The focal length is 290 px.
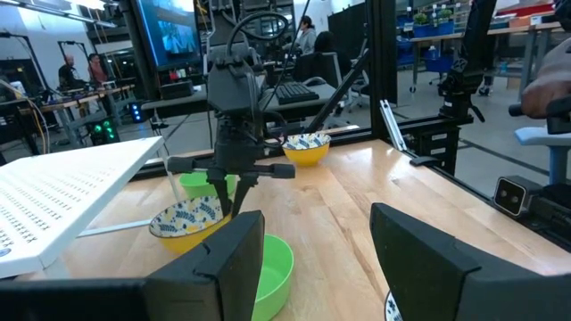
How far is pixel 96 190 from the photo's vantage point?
294 millimetres

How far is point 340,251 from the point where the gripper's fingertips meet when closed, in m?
0.306

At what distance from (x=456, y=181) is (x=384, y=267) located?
51.6 centimetres

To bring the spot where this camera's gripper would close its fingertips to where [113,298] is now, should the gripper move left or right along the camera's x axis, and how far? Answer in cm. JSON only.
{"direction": "left", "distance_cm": 3.2}

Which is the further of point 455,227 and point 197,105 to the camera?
point 197,105

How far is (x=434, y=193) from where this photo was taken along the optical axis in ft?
1.635

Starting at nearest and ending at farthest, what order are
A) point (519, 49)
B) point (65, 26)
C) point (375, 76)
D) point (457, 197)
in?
point (457, 197) → point (375, 76) → point (519, 49) → point (65, 26)

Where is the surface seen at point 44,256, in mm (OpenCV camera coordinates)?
(-168, 64, 197)

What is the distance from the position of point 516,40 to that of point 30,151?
609.8 cm

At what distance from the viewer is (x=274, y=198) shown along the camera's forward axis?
0.563m

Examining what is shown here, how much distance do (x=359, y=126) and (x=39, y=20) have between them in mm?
5116

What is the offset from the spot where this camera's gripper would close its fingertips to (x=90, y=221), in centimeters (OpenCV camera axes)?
(-18.6, 3.3, 14.6)

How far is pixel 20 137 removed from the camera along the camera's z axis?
3465 millimetres

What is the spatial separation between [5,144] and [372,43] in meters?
4.485

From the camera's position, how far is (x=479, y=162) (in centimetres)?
209.7

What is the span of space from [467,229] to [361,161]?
301mm

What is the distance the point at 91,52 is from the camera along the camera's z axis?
4.399 meters

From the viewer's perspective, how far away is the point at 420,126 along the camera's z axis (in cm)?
80.0

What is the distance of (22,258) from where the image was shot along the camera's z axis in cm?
19.4

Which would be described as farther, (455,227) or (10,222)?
(455,227)

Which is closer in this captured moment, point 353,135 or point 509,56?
point 353,135

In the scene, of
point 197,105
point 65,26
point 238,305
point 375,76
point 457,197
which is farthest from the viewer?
point 65,26

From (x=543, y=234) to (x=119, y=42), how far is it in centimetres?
551.1

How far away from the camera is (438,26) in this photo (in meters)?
3.820

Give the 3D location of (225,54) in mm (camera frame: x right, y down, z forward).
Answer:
(-77, -133, 354)

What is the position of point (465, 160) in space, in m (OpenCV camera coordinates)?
(1.347, -0.025, 2.177)

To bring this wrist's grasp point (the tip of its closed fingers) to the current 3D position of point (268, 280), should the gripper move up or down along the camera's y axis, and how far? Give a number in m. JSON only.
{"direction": "down", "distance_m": 0.124}
